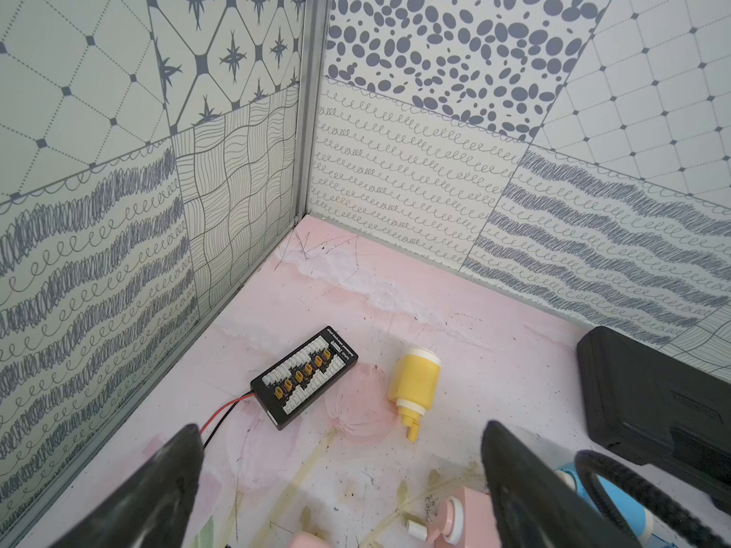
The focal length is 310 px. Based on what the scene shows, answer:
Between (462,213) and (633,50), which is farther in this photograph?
(462,213)

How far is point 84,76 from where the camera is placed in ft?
0.708

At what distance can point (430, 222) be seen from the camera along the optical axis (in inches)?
26.16

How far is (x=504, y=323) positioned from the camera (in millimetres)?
605

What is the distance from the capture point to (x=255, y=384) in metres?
0.389

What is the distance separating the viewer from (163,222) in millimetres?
343

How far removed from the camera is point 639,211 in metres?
0.542

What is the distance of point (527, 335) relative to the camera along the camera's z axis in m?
0.599

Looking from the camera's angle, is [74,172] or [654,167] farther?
[654,167]

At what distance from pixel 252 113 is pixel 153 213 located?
0.684 feet

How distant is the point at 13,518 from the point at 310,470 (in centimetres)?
30.5

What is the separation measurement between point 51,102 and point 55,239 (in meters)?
0.101

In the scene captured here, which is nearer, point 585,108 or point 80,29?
point 80,29

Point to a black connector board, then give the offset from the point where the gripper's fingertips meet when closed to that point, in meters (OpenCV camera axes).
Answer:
(302,375), offset (-0.079, 0.080, 0.320)

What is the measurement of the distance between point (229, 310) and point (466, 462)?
1.285 feet

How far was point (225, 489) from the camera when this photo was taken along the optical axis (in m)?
0.325

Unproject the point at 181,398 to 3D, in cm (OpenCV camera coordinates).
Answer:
(-23.2, 14.6, 37.2)

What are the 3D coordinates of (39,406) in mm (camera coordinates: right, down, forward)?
(-315, 120, 275)
